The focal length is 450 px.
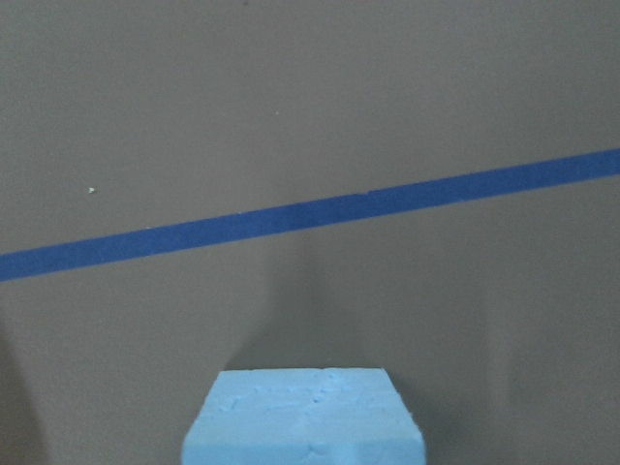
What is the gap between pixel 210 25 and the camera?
165mm

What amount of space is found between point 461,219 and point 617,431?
4.00 inches

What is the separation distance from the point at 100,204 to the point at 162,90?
0.157ft

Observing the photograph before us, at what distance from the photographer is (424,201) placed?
0.551 feet

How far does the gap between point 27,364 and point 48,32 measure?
0.122 metres

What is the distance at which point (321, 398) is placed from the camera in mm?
134

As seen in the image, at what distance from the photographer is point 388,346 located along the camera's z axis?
16.8cm

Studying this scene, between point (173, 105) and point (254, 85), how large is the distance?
0.030 metres

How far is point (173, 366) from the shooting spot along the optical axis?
0.545ft

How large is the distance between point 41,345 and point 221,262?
73mm

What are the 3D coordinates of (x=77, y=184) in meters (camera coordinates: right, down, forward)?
(-0.085, -0.018, 0.165)

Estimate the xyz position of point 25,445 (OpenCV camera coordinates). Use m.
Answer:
(-0.105, 0.078, 0.165)

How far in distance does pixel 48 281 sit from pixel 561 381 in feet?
0.640

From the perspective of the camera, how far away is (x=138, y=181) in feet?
0.542

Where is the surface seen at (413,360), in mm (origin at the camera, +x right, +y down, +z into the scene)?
(39, 47, 168)

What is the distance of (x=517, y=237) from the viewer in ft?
0.554

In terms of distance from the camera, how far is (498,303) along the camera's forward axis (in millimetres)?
169

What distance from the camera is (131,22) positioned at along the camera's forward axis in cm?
16.4
